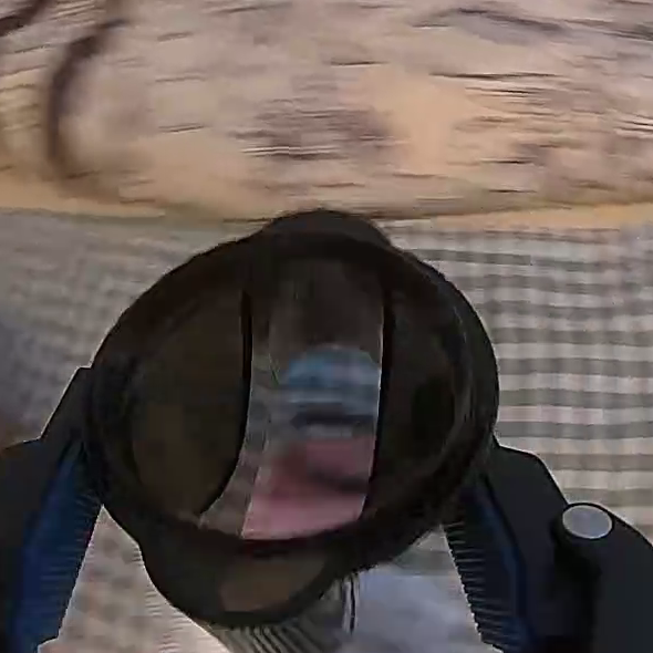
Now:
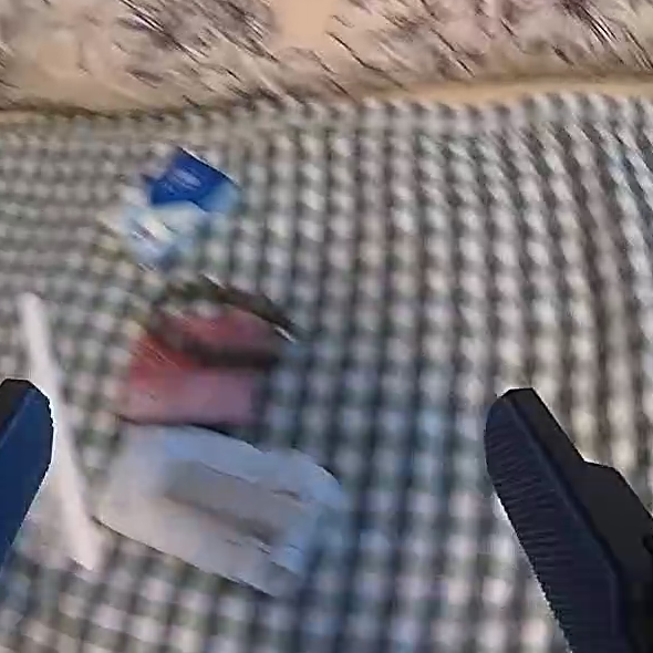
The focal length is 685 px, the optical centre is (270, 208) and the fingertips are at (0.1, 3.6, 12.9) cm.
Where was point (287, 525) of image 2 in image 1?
[404, 640]
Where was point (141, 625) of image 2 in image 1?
out of view
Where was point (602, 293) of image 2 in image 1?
out of view
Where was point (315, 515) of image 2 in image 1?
[428, 630]
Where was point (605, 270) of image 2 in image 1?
out of view
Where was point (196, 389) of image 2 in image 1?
[325, 511]
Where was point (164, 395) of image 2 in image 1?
[289, 517]
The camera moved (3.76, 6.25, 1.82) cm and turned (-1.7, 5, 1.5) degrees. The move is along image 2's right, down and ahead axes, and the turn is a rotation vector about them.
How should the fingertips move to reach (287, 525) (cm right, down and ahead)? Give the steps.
Same point in image 1: (404, 640)
Lens distortion: too large to triangulate
Depth: about 26.8 cm
Right of the camera: about 0.7 cm
Down from the camera: about 13.4 cm
From the fingertips = (right, down, depth) - fingertips = (0.7, 13.4, 26.8) - (0.1, 3.6, 12.9) = (0.6, 9.8, 13.9) cm
Between the fingers? no
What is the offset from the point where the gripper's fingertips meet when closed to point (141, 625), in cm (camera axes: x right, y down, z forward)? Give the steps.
Same point in image 1: out of view, so can't triangulate
Depth: about 26.1 cm
Right of the camera: about -5.8 cm
Down from the camera: about 18.7 cm
From the fingertips = (right, down, depth) - fingertips = (-5.8, 18.7, 26.1) - (0.1, 3.6, 12.9) = (-5.9, 15.1, 13.2) cm
Between the fingers? no
